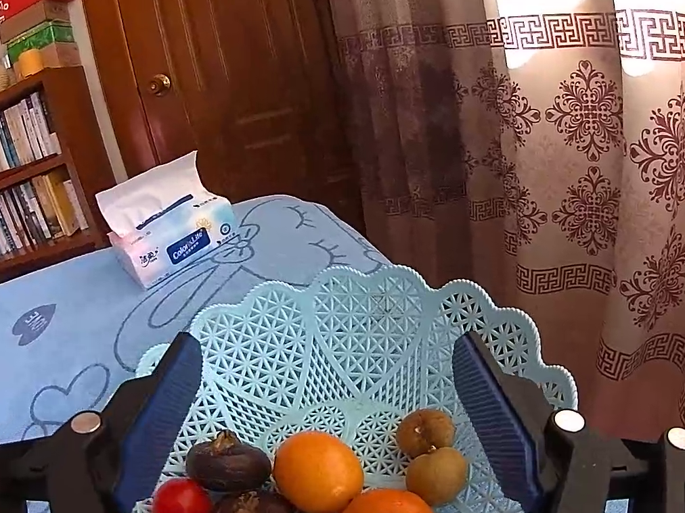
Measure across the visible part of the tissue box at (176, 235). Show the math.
Actual span ≈ 6.2 cm
Edges: (164, 210), (189, 263)
Span in the image = √((189 - 164)² + (263 - 210)²) = 59 px
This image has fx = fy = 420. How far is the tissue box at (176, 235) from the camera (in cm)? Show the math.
Depth = focal length · actual span / span in the image = 420 · 6.2 / 59 = 44.1 cm
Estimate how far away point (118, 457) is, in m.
0.065
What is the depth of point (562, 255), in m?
0.595
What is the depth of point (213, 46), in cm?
119.0
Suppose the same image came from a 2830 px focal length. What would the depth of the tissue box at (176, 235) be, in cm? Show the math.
Depth = focal length · actual span / span in the image = 2830 · 6.2 / 59 = 297.4 cm
